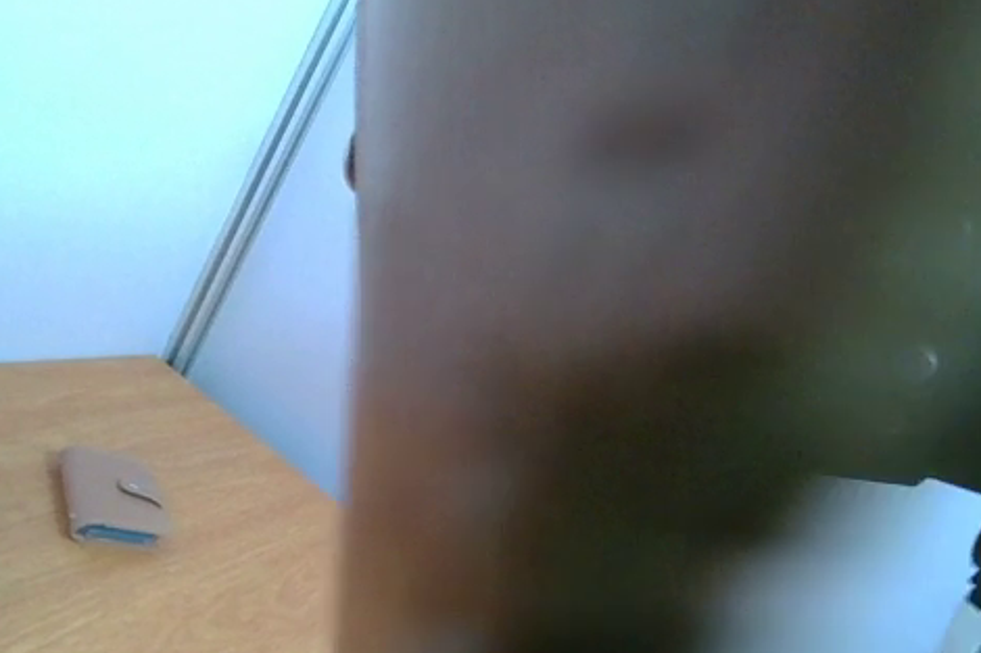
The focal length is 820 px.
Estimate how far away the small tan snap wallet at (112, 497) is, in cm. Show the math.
True size ≈ 8.1 cm
Edges: (61, 497), (161, 497)
Size in the image = 161 − 61 = 100 px
Distance from the camera = focal length × true size / size in the image = 820 × 8.1 / 100 = 66.4 cm
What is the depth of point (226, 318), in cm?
98.2
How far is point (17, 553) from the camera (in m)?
0.580
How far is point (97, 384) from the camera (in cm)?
84.5
